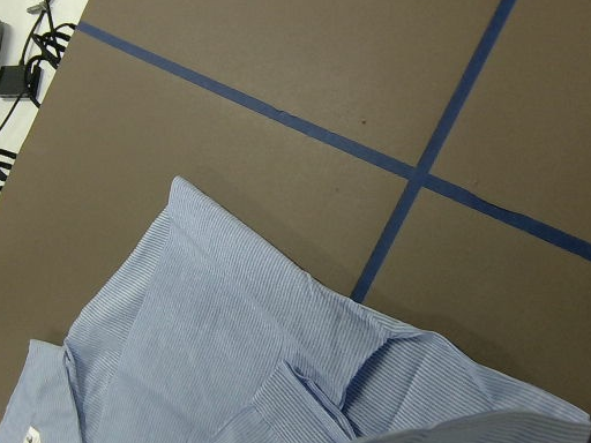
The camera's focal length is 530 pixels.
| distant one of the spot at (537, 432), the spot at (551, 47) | spot at (551, 47) |
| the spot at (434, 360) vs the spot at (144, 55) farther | spot at (144, 55) |
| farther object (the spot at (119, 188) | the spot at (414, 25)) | spot at (119, 188) |
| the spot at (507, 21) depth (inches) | 15 |
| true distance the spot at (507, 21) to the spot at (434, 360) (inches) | 9 |
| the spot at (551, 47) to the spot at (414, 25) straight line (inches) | 4 |
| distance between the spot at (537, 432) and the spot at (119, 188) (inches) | 16 |
